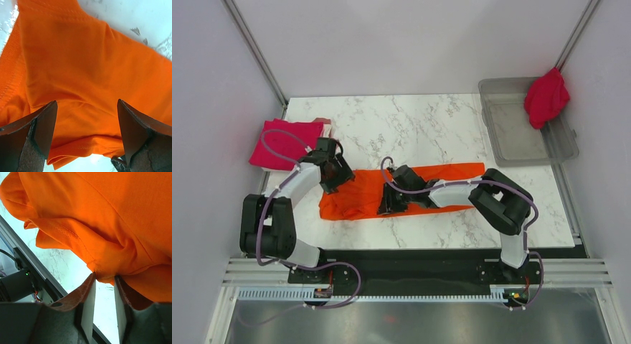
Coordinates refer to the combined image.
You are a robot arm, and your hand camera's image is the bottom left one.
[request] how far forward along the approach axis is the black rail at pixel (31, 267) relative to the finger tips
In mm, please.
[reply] approx. 121 mm
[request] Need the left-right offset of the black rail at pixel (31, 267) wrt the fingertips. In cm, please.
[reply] 17.5 cm to the left
